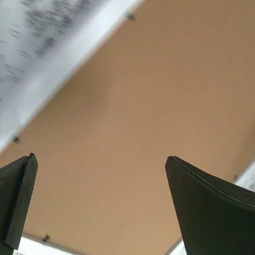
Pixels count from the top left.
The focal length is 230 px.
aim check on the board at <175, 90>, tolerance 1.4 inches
No.

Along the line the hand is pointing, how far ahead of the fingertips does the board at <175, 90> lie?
Close to 0.102 meters.

